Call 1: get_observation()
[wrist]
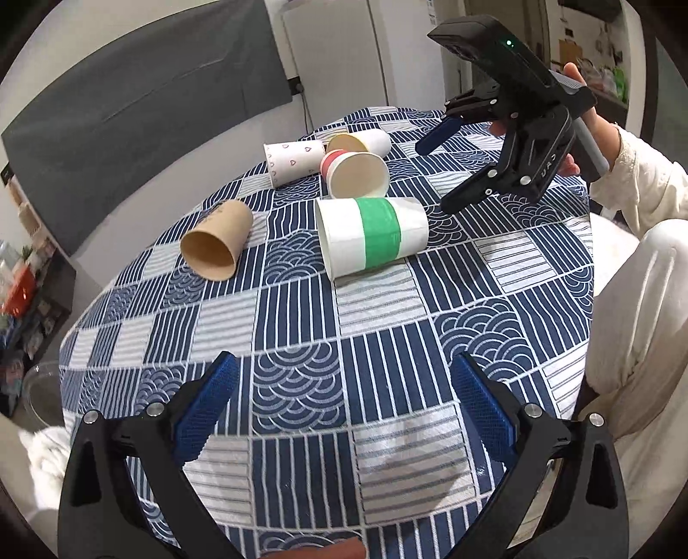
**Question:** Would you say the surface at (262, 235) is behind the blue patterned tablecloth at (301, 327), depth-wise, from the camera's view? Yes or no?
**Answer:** Yes.

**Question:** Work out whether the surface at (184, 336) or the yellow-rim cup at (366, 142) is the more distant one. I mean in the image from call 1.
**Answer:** The yellow-rim cup at (366, 142).

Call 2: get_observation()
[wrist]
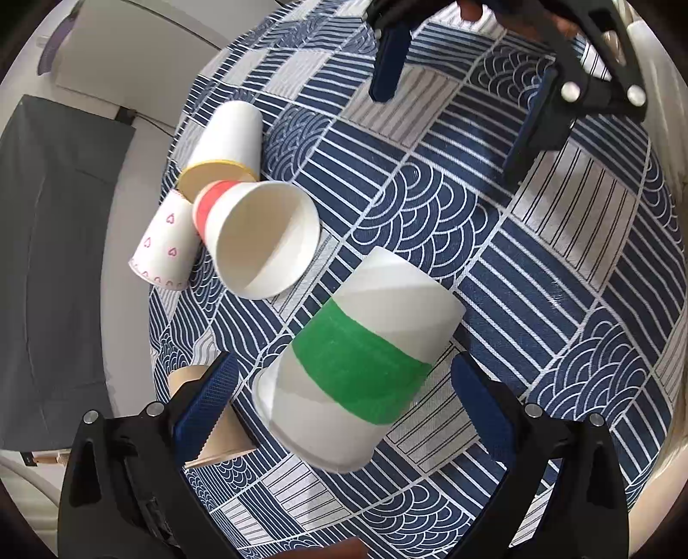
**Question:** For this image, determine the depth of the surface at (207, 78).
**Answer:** 32.4 cm.

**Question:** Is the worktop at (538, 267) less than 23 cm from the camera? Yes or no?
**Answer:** Yes.

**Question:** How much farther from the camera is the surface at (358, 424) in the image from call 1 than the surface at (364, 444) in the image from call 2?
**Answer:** 6.4 cm.

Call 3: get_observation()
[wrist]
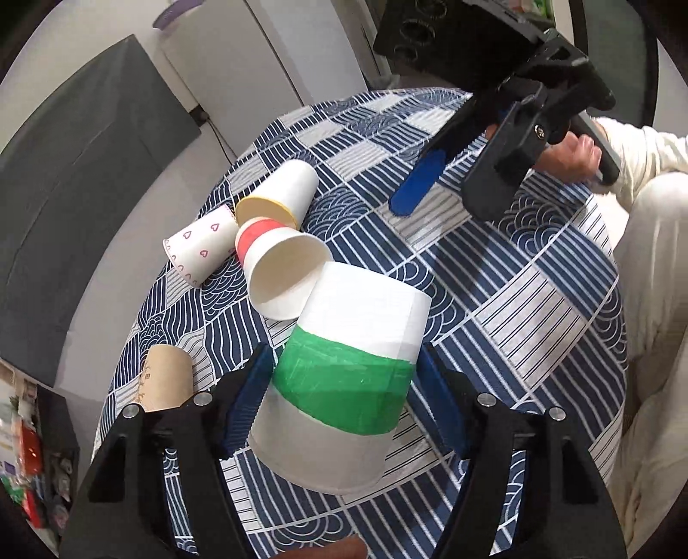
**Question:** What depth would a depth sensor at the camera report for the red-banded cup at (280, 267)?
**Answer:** 20.3 cm.

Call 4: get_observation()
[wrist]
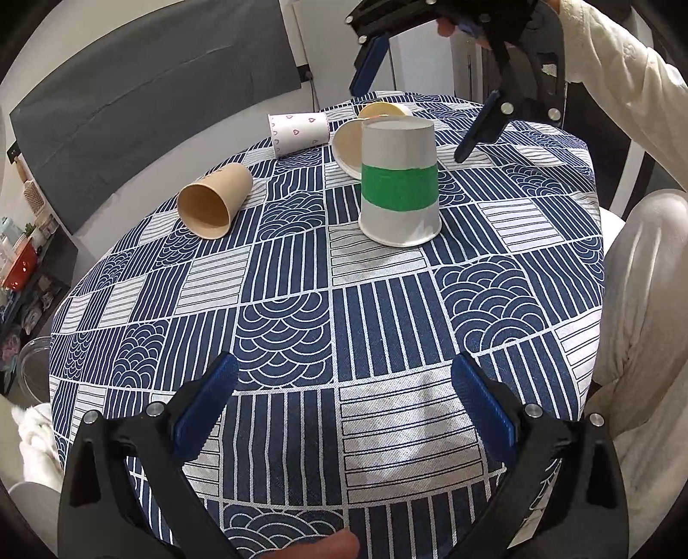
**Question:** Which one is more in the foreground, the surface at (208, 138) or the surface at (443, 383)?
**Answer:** The surface at (443, 383).

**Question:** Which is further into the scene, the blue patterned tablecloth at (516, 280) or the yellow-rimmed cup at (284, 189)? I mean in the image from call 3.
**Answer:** The yellow-rimmed cup.

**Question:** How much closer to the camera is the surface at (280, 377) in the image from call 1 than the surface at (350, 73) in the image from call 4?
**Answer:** 65.6 cm.

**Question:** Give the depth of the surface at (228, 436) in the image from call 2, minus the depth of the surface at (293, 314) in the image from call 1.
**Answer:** -6.1 cm.

